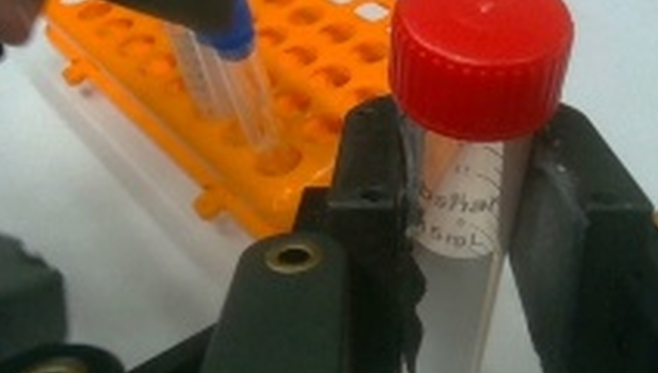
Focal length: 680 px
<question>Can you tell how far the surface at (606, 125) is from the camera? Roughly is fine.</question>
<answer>12 in, roughly.</answer>
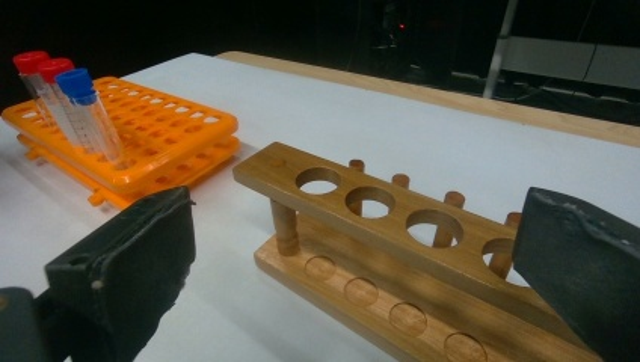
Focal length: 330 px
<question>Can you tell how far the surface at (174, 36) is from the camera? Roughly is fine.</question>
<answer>51 in, roughly.</answer>
